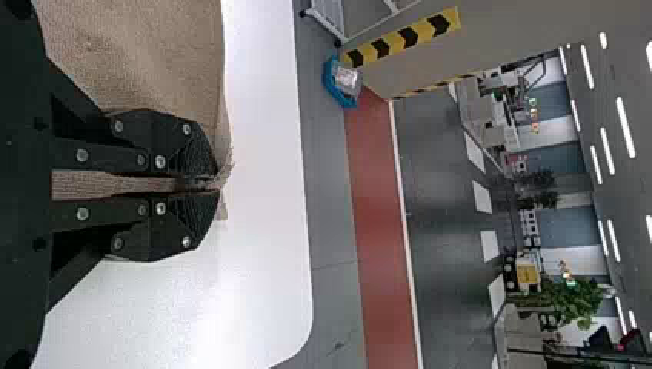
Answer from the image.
1. Measure the straight-line distance from point column 414, row 251 to the towel seen at column 145, row 62. Tell me briefly.
Straight line: 2.95 metres.
2. For this image, determine the depth of the towel seen at column 145, row 62. Tell me briefly.
Its depth is about 0.24 metres.
3. What depth would a depth sensor at the camera report for point column 635, row 59? Tell me briefly.
It's 5.47 metres away.
